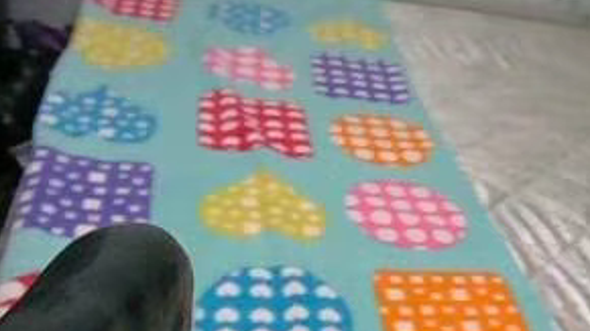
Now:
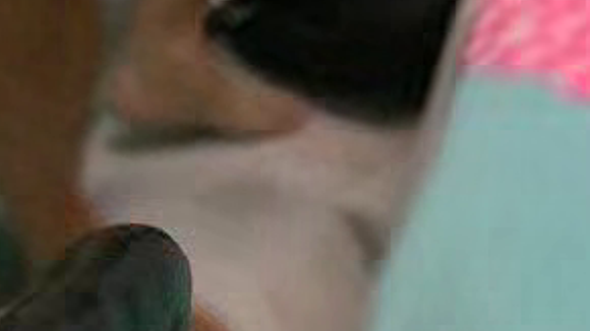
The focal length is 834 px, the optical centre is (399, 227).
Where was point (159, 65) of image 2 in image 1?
out of view
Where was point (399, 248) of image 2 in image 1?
out of view
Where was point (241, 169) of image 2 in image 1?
out of view
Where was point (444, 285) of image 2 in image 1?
out of view
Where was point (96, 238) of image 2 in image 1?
on the gripper
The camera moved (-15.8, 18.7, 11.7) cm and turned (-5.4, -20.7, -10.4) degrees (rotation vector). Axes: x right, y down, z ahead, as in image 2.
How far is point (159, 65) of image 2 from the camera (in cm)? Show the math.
Match in image 1: out of view, so can't triangulate
Depth by eye ≈ 89.8 cm
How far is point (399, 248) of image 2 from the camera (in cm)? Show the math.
Match in image 1: out of view, so can't triangulate
Depth by eye ≈ 31.8 cm
